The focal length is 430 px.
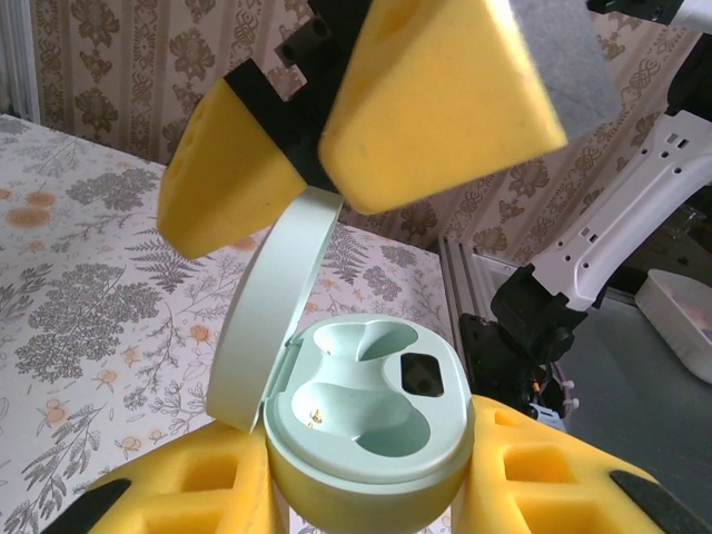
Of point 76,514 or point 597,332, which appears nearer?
point 76,514

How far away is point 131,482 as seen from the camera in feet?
0.198

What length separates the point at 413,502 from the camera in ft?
0.204

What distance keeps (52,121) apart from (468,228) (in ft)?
2.403

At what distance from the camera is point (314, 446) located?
63 mm

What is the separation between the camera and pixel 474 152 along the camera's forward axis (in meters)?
0.072

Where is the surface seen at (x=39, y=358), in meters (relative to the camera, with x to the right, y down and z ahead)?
(-0.274, 0.078, 0.366)

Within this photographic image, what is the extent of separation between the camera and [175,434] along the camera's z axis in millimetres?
354

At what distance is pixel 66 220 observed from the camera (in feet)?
1.663

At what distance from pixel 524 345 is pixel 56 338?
45.7 cm

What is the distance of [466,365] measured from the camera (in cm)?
53.9

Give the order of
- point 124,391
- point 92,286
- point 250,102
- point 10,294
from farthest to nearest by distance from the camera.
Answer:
point 92,286, point 10,294, point 124,391, point 250,102

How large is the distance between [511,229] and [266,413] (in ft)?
2.515

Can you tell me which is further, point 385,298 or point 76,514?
point 385,298

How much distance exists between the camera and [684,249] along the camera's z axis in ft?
4.366

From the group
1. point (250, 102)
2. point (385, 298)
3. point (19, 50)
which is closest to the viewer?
point (250, 102)

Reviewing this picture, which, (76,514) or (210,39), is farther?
(210,39)

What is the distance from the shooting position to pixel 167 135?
0.716 metres

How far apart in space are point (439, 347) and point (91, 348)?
40.4cm

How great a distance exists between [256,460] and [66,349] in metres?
0.401

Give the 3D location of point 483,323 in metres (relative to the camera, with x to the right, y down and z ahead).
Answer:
(0.173, 0.078, 0.607)

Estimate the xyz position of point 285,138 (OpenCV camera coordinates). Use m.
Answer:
(-0.028, -0.049, 0.165)

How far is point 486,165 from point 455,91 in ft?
0.044
